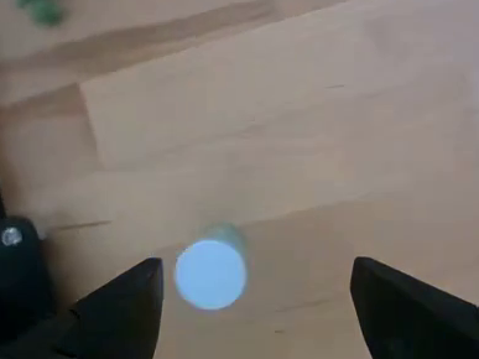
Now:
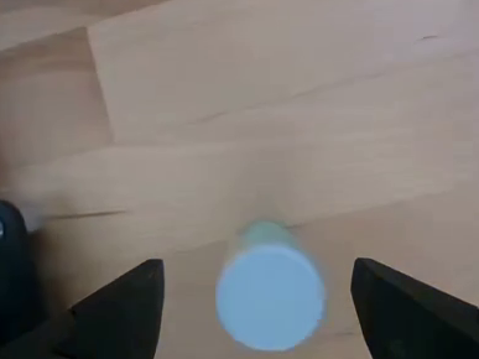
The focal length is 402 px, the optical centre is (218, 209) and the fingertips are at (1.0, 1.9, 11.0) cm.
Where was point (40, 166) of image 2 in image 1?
[46, 189]
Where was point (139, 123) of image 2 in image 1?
[122, 154]
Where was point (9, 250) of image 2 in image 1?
[26, 254]
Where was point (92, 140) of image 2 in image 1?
[85, 168]
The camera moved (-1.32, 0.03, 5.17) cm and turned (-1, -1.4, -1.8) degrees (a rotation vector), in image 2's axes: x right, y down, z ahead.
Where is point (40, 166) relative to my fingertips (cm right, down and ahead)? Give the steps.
In image 1: (46, 189)
Lens distortion: small
With the camera's turn undone = (46, 189) rotated by (1, 1.4, 1.8) degrees = (58, 177)
Shift in x = 58 - 40 = 18 px
Pixels from centre = 58 - 218 = -160 px
Depth = (focal length * move right - pixels from centre * move ahead) / shift = (402 * (-1.32) - (-160) * 5.17) / 18 = (-530.64 - (-827.2)) / 18 = 296.56 / 18 = 16.5 cm
Right of the camera = (x - centre x) * depth / focal length = (40 - 218) * 16.5 / 402 = -7.3 cm
Down from the camera = (y - centre y) * depth / focal length = (166 - 209) * 16.5 / 402 = -1.8 cm
From the fingertips = (right, down, depth) - fingertips = (-7.3, -1.8, 16.5) - (1.0, 1.9, 11.0) = (-8.3, -3.7, 5.5) cm
Between the fingers? no
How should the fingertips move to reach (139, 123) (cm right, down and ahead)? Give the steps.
In image 1: (122, 154)
Lens distortion: small
With the camera's turn undone = (122, 154) rotated by (1, 1.4, 1.8) degrees = (134, 144)
Shift in y = 144 - 123 = 21 px
Pixels from centre = 144 - 209 = -65 px
Depth = (focal length * move down - pixels from centre * move ahead) / shift = (402 * 0.03 - (-65) * 5.17) / 21 = (12.06 - (-336.05)) / 21 = 348.11 / 21 = 16.6 cm
Right of the camera = (x - centre x) * depth / focal length = (139 - 218) * 16.6 / 402 = -3.3 cm
Down from the camera = (y - centre y) * depth / focal length = (123 - 209) * 16.6 / 402 = -3.6 cm
From the fingertips = (right, down, depth) - fingertips = (-3.3, -3.6, 16.6) - (1.0, 1.9, 11.0) = (-4.3, -5.5, 5.6) cm
Between the fingers? no
